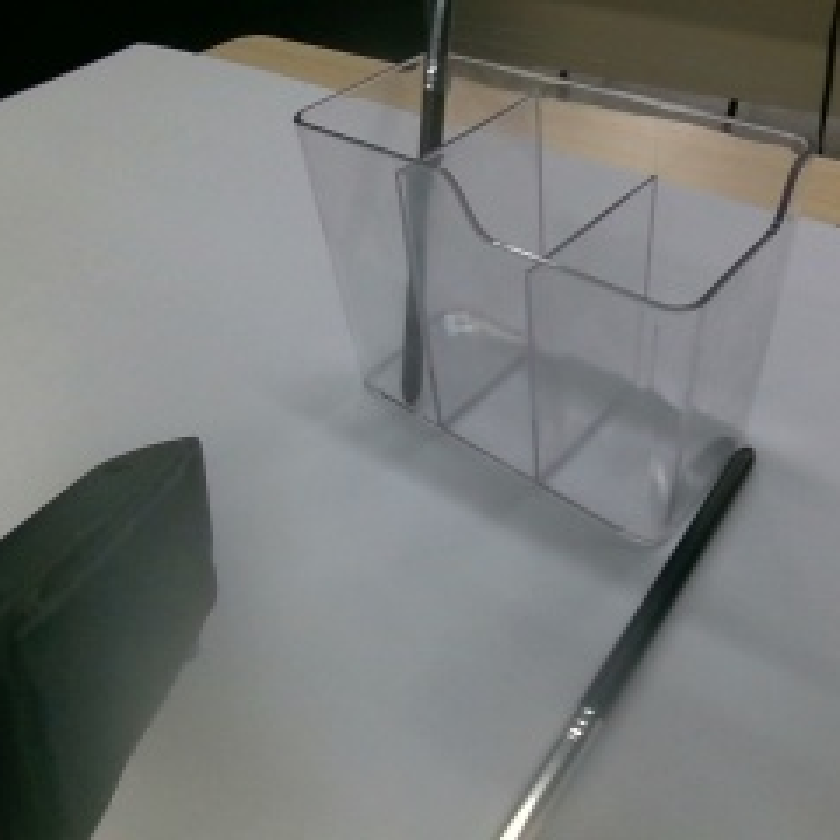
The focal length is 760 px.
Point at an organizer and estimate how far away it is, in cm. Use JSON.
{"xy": [638, 306], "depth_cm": 16.4}
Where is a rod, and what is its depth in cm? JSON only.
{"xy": [617, 666], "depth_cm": 19.1}
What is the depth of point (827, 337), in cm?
27.8
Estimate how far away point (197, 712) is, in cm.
19.4
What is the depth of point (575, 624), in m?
0.204
